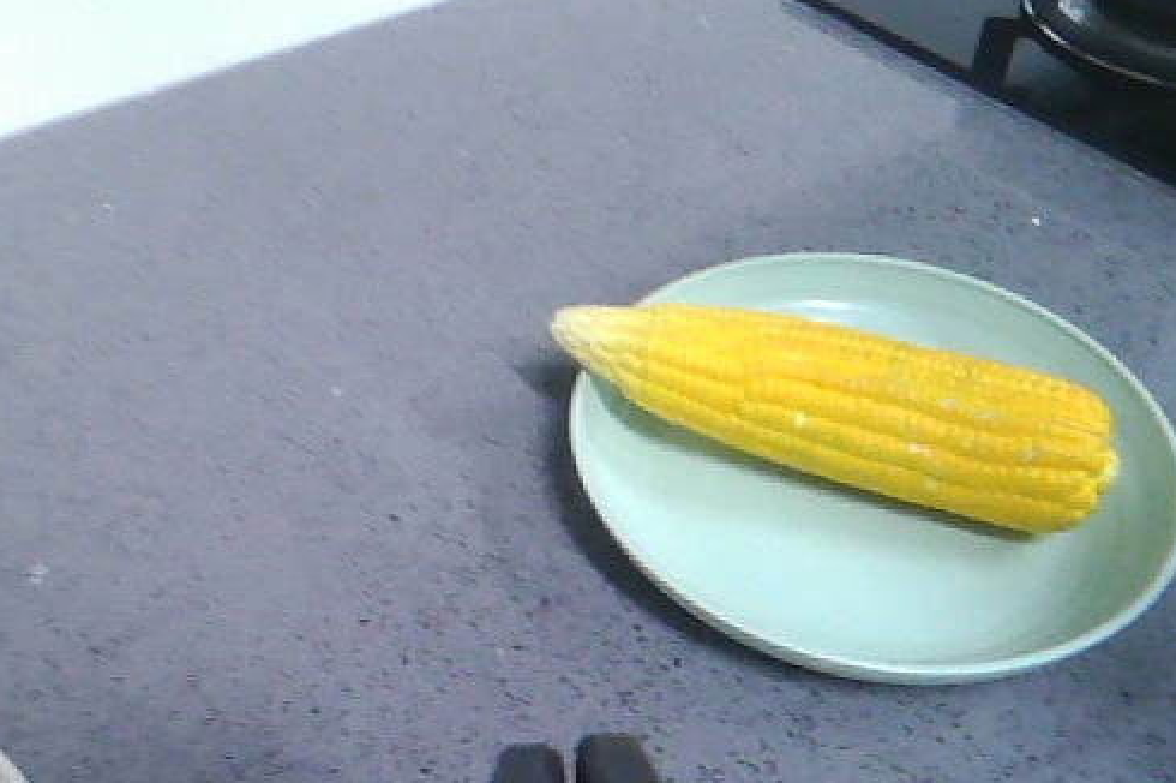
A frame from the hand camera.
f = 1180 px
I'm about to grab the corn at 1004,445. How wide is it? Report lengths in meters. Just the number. 0.046
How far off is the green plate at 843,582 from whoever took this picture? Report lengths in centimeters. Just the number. 36.7
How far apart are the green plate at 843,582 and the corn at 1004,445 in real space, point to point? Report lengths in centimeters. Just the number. 6.3
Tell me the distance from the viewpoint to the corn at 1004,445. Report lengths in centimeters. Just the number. 35.8
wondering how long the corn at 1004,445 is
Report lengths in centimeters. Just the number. 17.9
